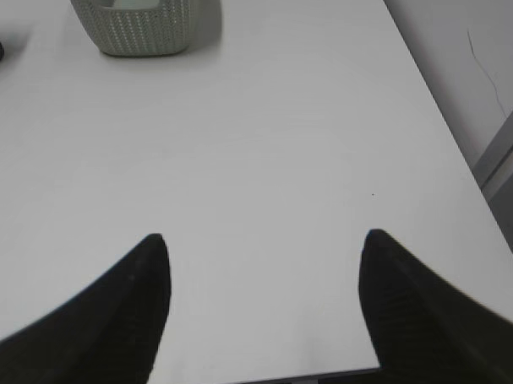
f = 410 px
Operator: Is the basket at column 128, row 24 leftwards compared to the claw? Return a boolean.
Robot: True
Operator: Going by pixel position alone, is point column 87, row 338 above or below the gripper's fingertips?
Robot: Below
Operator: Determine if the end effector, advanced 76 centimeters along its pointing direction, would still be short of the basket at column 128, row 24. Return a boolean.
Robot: False
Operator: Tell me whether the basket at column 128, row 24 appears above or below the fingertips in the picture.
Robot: Above
